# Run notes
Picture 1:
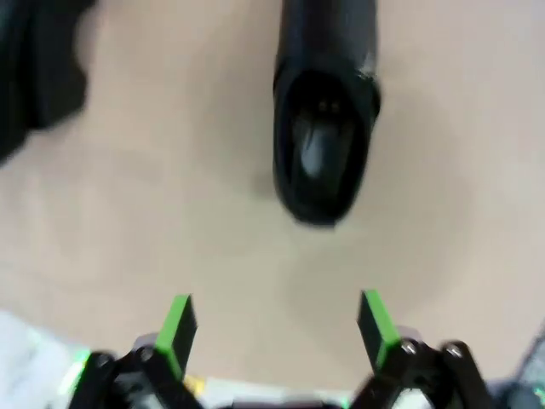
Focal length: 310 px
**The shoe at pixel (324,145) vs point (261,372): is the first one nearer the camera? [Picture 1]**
Yep.

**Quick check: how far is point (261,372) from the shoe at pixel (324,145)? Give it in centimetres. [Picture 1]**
33.7

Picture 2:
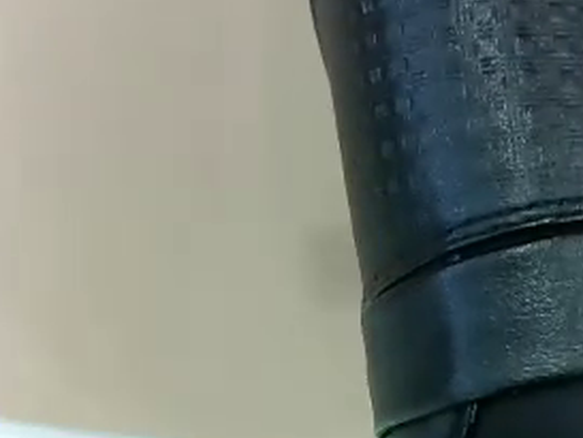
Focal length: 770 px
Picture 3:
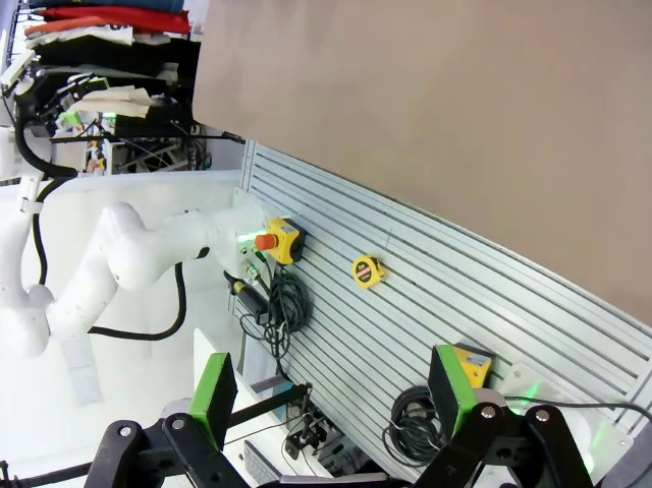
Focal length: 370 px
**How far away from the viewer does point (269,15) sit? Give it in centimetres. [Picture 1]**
25.4

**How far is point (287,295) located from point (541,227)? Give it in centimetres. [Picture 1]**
34.3

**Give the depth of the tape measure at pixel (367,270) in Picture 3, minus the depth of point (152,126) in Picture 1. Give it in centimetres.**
38.4

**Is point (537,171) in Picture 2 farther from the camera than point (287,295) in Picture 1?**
Nope.

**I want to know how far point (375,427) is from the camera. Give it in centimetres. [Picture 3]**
75.0

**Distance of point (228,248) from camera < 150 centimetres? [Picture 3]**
Yep.

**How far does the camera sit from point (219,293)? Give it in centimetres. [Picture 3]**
232.5

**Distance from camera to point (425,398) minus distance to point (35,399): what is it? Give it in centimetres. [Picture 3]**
-96.7

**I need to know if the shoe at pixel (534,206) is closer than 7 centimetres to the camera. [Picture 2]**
Nope.

